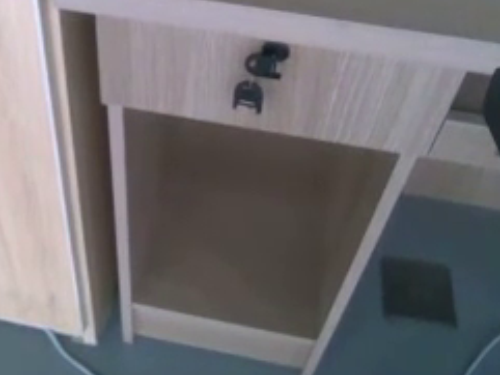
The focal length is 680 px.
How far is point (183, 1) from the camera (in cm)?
49.2
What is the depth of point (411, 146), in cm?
56.7
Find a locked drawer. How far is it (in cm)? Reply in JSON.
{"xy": [353, 100], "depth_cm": 54.2}
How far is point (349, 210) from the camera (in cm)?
81.8
